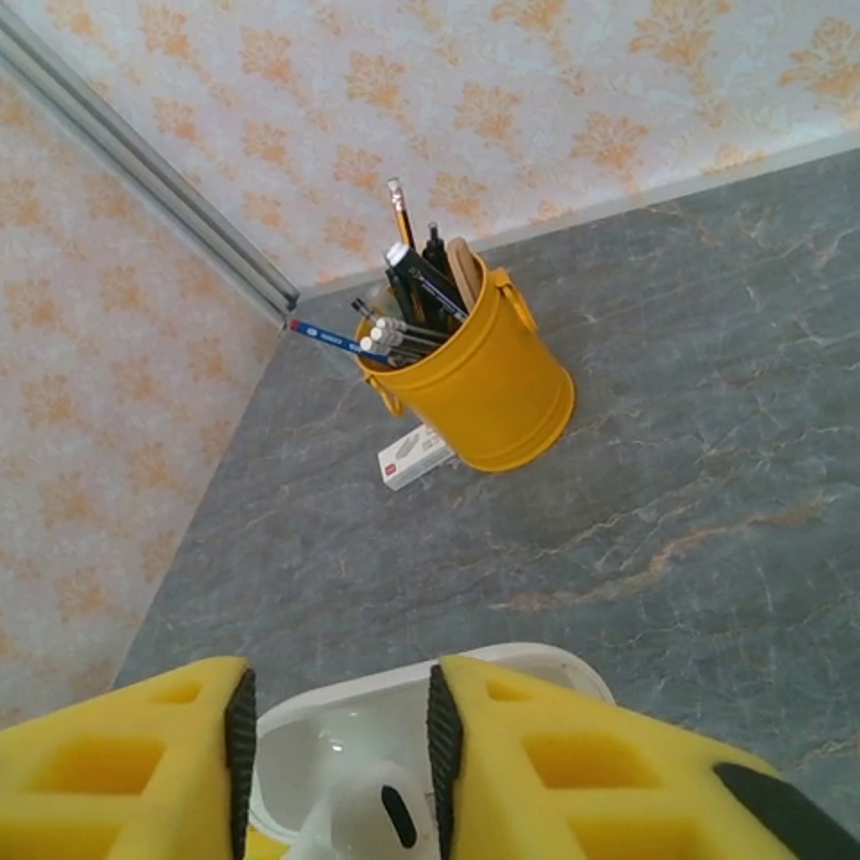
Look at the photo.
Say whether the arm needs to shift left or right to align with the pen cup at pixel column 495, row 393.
It's right for the pen cup at pixel column 495, row 393.

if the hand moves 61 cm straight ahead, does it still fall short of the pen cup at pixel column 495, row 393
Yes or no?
no

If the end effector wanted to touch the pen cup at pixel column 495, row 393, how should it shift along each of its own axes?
Go 9.1 cm to the right, 9.2 cm down and 31.2 cm forward.

